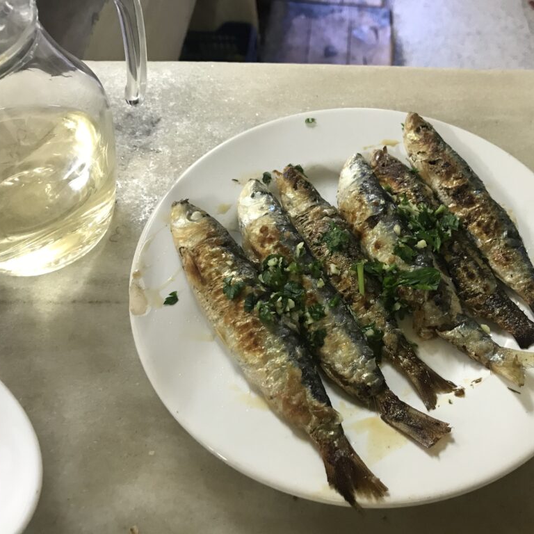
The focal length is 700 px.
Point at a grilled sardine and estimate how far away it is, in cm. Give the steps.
Pixel: (266, 348)
Edges: (172, 206), (373, 497)
Size in pixels = √((373 - 172)² + (497 - 206)²) = 354 px
Actual size ≈ 18.0 cm
Distance = focal length × actual size / size in pixels = 700 × 18.0 / 354 = 35.6 cm
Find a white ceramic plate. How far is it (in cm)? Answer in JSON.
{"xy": [384, 450], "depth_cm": 33.6}
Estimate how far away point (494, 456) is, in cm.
32.9
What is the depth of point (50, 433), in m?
0.367
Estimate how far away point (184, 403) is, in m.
0.341
